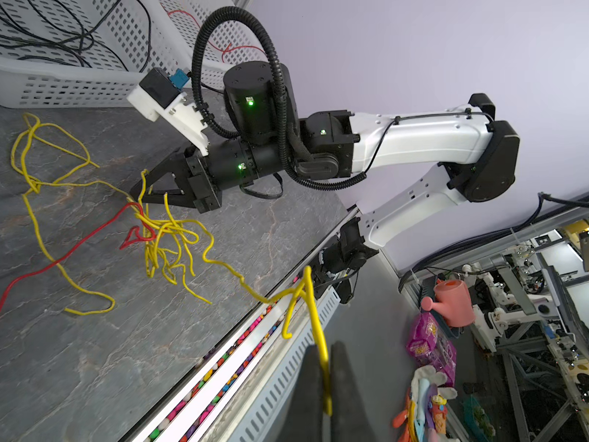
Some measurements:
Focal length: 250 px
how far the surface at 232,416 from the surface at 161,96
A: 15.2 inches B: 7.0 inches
A
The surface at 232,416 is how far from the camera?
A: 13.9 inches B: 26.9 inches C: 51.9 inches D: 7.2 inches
A
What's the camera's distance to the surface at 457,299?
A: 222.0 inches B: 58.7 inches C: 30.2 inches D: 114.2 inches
C
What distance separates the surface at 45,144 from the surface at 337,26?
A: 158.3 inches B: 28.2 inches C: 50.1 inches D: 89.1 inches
B
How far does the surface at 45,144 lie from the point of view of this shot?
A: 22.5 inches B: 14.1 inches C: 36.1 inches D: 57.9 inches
B
